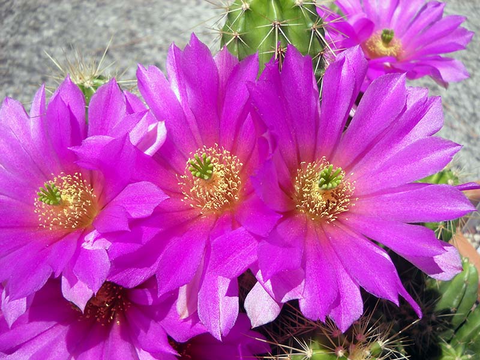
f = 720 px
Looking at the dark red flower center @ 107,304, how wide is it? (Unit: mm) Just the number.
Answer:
17
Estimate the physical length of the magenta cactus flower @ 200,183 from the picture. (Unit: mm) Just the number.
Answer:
90
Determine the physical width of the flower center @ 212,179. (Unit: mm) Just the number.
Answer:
21
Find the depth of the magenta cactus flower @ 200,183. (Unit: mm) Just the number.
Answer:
247
